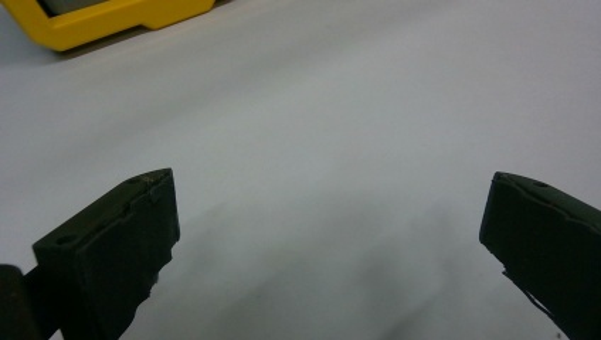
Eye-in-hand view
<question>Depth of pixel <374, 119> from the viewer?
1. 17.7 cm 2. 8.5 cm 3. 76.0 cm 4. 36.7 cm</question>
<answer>1</answer>
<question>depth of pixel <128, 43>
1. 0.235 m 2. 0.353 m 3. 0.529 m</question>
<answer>1</answer>
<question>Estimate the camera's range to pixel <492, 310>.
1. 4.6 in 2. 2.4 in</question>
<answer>1</answer>
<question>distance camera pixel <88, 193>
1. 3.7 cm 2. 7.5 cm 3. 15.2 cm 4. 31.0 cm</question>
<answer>3</answer>
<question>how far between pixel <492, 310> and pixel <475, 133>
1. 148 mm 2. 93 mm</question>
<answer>2</answer>
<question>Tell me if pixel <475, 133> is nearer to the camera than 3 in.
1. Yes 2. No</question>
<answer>2</answer>
